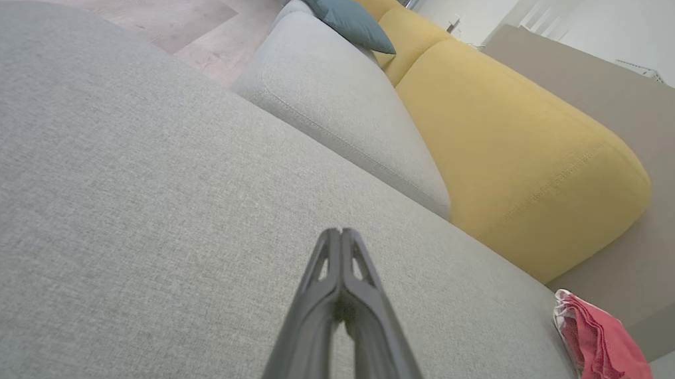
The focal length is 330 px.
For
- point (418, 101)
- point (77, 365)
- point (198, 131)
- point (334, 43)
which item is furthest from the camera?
point (418, 101)

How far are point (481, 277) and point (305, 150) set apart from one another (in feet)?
0.951

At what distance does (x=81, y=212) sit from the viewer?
0.591 feet

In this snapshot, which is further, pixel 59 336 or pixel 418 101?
pixel 418 101

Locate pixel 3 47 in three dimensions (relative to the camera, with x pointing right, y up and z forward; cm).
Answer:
(-25.6, 11.0, 24.1)

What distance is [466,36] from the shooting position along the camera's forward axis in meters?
1.991

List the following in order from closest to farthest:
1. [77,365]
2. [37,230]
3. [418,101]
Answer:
[77,365] → [37,230] → [418,101]

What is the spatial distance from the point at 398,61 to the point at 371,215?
1.582 meters

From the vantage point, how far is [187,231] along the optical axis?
0.693ft

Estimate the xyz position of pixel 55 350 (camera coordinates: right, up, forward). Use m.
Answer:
(-0.123, -0.070, 0.132)

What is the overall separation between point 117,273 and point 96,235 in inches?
1.02

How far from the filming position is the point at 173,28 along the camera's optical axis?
1369 millimetres

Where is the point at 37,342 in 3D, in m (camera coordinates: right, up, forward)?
(-0.130, -0.066, 0.130)

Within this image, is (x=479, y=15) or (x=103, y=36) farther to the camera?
(x=479, y=15)

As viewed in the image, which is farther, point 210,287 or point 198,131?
point 198,131

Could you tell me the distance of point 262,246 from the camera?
23.9cm

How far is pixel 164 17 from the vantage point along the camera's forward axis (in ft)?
4.560

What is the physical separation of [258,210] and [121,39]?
26.9cm

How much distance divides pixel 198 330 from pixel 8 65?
0.794 ft

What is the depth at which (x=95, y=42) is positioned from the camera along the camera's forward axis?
32.0 centimetres

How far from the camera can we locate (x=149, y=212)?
206 mm

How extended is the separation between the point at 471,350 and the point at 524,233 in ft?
1.723

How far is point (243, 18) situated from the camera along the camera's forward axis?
2124 mm
